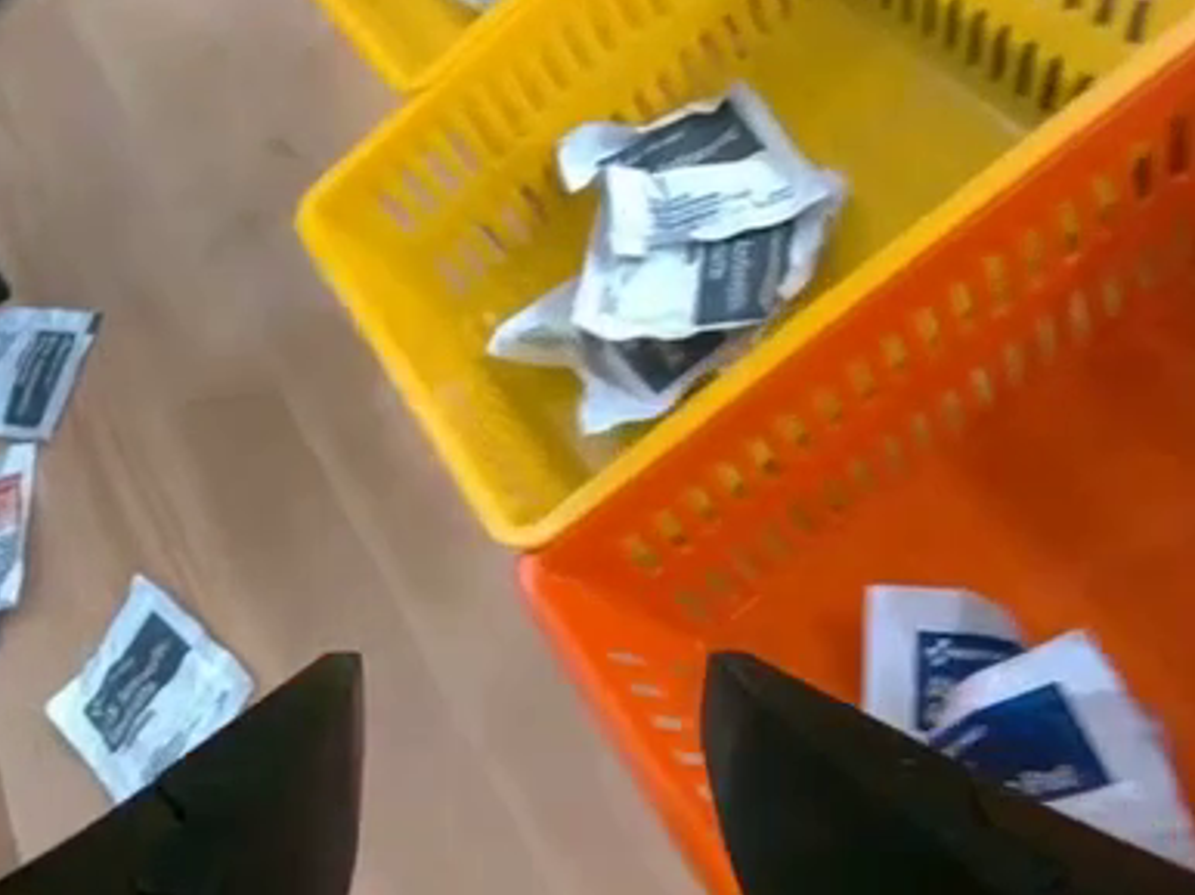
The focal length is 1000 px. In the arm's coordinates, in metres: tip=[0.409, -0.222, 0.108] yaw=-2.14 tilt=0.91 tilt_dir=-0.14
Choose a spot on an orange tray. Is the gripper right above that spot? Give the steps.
Orange tray: pixel (1177, 490)
Where the gripper would land: (773, 825)
Gap right in the picture ≈ 0.081 m
Gap up in the picture ≈ 0.054 m
Picture right, in the arm's axes = (cos(yaw), sin(yaw)) = (cos(-2.14), sin(-2.14)) = (-0.539, -0.842)
Picture up, in the arm's axes = (-sin(yaw), cos(yaw)) = (0.842, -0.539)
Move = gap right × picture right + gap up × picture up = 0.081 × (-0.539, -0.842) + 0.054 × (0.842, -0.539) = (0.002, -0.097) m
Goal = tip + move = (0.409, -0.222) + (0.002, -0.097) = (0.411, -0.319) m
Length of the move = √(0.002² + (-0.097)²) = 0.097 m
Lined up (within 0.02 m)? 0.097 ≥ 0.02, so no
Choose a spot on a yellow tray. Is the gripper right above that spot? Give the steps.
Yellow tray: pixel (469, 301)
Where the gripper would land: (773, 825)
Gap right in the picture ≈ -0.057 m
Gap up in the picture ≈ 0.134 m
Picture right, in the arm's axes = (cos(yaw), sin(yaw)) = (cos(-2.14), sin(-2.14)) = (-0.539, -0.842)
Picture up, in the arm's axes = (-sin(yaw), cos(yaw)) = (0.842, -0.539)
Move = gap right × picture right + gap up × picture up = -0.057 × (-0.539, -0.842) + 0.134 × (0.842, -0.539) = (0.144, -0.024) m
Goal = tip + move = (0.409, -0.222) + (0.144, -0.024) = (0.553, -0.246) m
Length of the move = √(0.144² + (-0.024)²) = 0.146 m
Lined up (within 0.02 m)? 0.146 ≥ 0.02, so no
